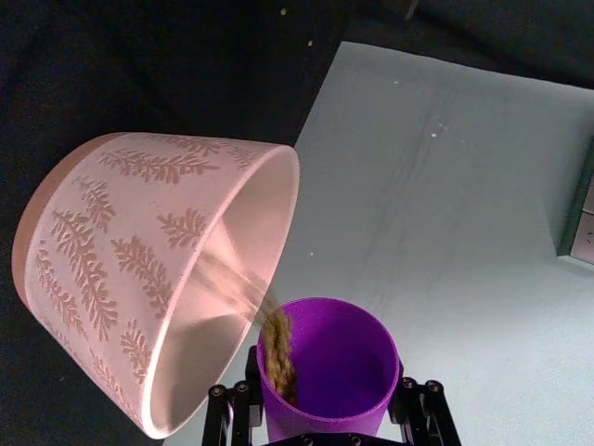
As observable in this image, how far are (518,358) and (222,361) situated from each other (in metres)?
0.67

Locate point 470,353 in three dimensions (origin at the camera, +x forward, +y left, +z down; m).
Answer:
(0.672, -0.322, 0.240)

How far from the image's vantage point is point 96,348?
0.376ft

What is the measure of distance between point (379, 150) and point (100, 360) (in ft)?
2.34

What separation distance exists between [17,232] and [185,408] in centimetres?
10.1

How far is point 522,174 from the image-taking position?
0.72m

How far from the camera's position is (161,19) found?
0.17m

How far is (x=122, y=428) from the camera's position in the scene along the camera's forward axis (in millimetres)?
305

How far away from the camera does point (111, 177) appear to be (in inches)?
4.98

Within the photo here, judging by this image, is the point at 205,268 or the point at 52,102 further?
the point at 205,268

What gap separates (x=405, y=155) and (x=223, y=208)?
70.2cm

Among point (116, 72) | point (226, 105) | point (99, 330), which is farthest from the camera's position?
point (226, 105)

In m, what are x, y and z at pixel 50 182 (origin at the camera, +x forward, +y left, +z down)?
(0.133, 0.090, -0.015)

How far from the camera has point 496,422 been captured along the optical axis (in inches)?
25.44

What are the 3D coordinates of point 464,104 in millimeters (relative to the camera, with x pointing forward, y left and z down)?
(762, -353, -250)

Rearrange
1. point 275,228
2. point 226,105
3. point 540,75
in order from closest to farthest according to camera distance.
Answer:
1. point 275,228
2. point 226,105
3. point 540,75

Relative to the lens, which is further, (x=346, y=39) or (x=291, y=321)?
(x=346, y=39)

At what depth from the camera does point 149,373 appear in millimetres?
106

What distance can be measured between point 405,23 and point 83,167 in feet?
2.38

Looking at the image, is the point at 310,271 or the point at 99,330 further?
the point at 310,271

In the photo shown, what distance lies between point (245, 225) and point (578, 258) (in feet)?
2.34

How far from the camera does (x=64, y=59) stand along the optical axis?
0.422 ft

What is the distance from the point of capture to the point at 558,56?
2.151 ft
